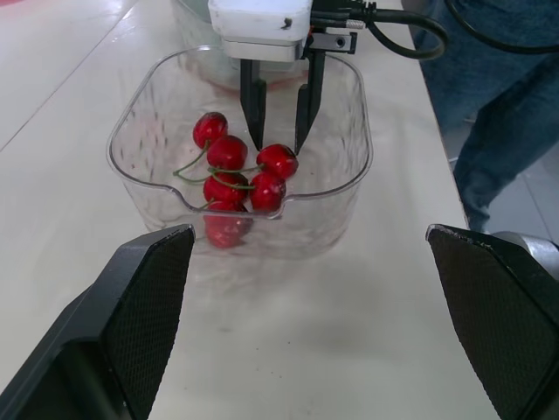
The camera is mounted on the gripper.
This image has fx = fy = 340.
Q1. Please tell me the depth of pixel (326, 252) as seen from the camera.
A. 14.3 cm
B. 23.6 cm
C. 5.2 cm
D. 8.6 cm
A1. B

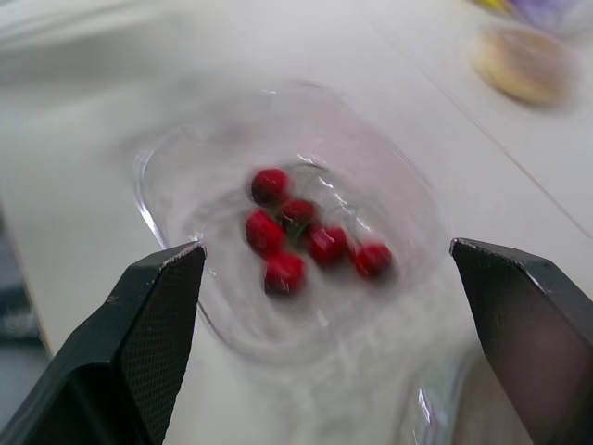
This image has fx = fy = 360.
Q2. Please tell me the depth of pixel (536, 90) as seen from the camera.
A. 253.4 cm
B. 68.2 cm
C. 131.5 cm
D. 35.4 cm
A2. D

